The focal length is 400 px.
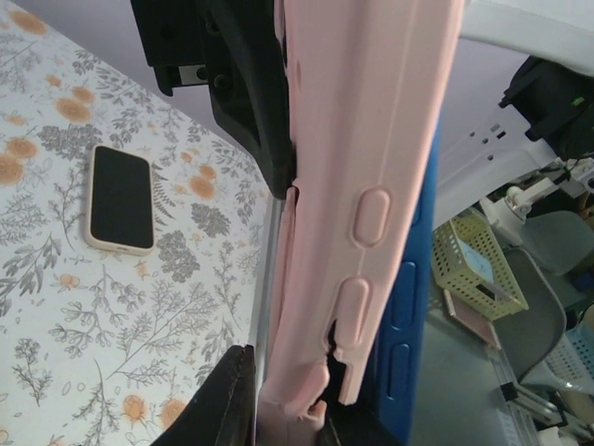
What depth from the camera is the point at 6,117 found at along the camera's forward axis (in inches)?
16.86

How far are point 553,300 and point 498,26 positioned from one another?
0.872 meters

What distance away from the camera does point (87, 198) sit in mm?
435

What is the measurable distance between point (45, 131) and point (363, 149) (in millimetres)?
515

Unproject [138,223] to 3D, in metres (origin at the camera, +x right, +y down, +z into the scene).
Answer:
(-0.182, 0.001, 0.449)

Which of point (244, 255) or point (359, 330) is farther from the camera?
point (244, 255)

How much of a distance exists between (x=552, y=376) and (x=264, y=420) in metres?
1.176

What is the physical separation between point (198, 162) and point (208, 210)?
0.094 m

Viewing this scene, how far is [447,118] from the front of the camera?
0.734 metres

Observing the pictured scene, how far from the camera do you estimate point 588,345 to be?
4.534 feet

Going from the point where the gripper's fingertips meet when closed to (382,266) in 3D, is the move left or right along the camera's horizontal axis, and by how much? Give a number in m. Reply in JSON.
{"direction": "right", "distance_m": 0.016}

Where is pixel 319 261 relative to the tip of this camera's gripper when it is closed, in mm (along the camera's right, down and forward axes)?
(8, -29, -38)

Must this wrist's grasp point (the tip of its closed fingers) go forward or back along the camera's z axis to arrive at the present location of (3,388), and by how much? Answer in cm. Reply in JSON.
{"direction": "forward", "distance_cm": 19.1}

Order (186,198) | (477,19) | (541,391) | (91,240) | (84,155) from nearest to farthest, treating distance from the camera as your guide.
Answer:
(477,19), (91,240), (84,155), (186,198), (541,391)

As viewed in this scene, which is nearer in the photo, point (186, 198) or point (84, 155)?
point (84, 155)

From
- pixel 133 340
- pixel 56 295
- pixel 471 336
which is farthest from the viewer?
pixel 471 336

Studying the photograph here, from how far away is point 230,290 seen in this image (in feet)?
1.630

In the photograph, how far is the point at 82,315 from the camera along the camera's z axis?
35.8 centimetres

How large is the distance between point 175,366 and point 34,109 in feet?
1.145

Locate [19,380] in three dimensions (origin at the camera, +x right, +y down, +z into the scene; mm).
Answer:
(-216, 122, 296)

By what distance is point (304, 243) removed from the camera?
2.31 inches

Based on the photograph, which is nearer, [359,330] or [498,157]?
[359,330]

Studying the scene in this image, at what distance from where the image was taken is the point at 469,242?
1113 mm

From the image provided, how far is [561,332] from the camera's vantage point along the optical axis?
94.1cm

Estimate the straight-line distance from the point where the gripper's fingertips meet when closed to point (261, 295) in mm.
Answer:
437

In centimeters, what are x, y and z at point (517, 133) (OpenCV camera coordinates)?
(20.4, -8.3, 38.4)

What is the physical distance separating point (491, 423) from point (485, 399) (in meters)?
0.044
